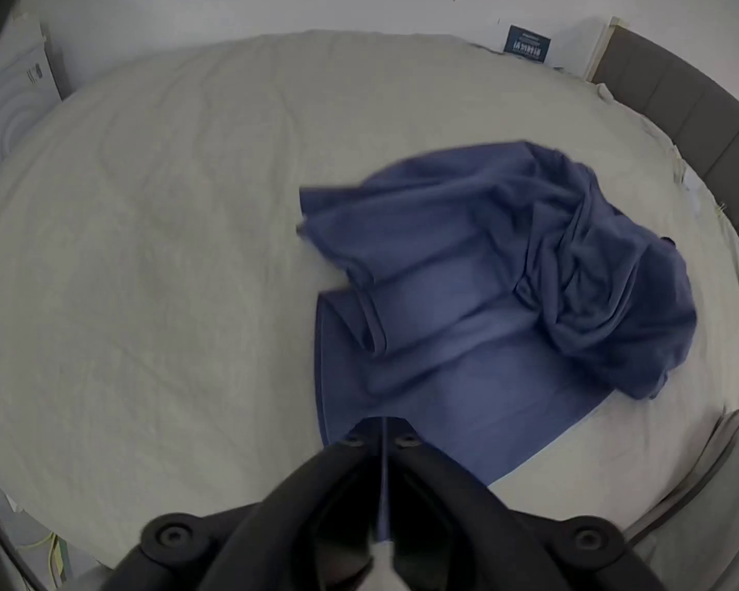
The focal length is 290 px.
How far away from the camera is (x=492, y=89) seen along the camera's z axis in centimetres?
41.3

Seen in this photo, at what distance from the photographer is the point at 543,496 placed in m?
0.134

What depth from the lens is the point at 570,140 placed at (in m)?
0.346

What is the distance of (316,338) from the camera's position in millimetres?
175

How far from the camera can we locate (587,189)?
0.186m

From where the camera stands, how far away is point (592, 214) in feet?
0.575

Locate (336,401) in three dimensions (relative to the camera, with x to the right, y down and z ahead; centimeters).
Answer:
(-1.9, 5.9, 15.6)

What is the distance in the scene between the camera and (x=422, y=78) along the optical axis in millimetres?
402

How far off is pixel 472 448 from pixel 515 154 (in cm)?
24.3

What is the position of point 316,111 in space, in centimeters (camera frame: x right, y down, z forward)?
(-6.7, -22.6, 31.2)

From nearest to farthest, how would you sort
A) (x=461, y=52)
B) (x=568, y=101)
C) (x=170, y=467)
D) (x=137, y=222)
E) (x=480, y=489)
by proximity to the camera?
1. (x=480, y=489)
2. (x=170, y=467)
3. (x=137, y=222)
4. (x=568, y=101)
5. (x=461, y=52)

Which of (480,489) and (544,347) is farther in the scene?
(544,347)

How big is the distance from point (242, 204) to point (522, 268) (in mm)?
231

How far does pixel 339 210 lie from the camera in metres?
0.181

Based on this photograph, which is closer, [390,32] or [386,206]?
[386,206]

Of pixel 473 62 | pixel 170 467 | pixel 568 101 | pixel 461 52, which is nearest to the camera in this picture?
pixel 170 467

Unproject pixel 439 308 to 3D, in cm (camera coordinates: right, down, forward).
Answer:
(4.5, 0.8, 18.4)

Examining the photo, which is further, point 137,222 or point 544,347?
point 137,222

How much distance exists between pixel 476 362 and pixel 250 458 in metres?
0.146

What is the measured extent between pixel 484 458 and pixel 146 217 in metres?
0.328

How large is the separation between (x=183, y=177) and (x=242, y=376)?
0.217 m

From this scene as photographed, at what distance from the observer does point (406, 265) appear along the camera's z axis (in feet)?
0.621

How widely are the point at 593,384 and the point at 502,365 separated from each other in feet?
0.274
